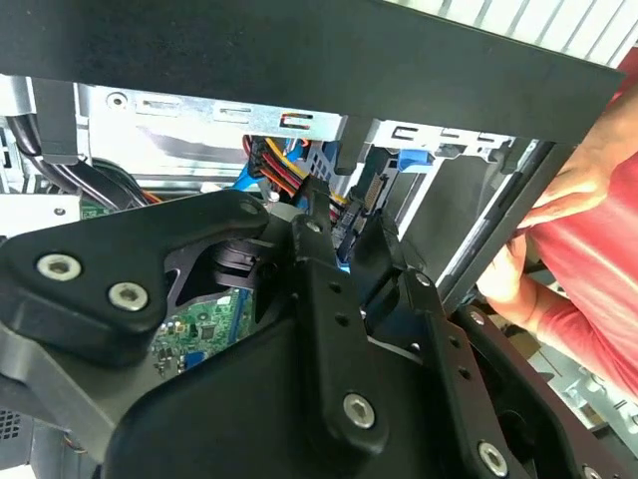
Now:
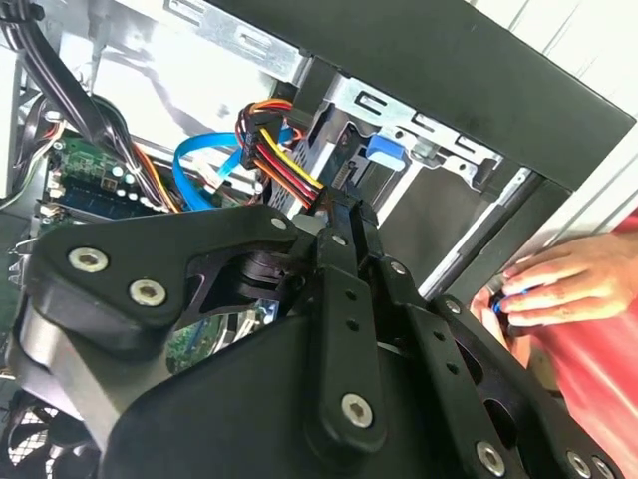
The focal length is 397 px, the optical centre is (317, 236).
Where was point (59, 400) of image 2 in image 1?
on the gripper
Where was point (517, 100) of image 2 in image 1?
[529, 92]
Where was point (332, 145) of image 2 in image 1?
[362, 164]
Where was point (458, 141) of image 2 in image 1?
[479, 137]
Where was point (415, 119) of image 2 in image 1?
[443, 133]
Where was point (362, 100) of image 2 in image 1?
[397, 133]
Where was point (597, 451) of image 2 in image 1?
on the gripper
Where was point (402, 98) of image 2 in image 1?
[433, 123]
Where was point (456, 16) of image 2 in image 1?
[474, 44]
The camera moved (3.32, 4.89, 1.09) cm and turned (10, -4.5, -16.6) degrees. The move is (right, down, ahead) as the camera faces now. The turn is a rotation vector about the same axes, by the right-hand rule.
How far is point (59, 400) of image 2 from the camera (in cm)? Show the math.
Match in image 1: it moves with the camera, so can't triangulate
Depth by eye ~ 7.8 cm
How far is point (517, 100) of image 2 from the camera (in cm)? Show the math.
Match in image 1: (529, 92)
Lens distortion: small
Without the rotation = (529, 92) rotated by (-10, 4.5, 16.6) degrees = (586, 231)
Parallax in y = 231 - 100 = 131 px
Pixels from centre = 231 - 236 = -5 px
Depth = (focal length * move down - pixels from centre * move ahead) / parallax = (397 * 4.89 - (-5) * 1.09) / 131 = (1941.33 - (-5.45)) / 131 = 1946.78 / 131 = 14.9 cm
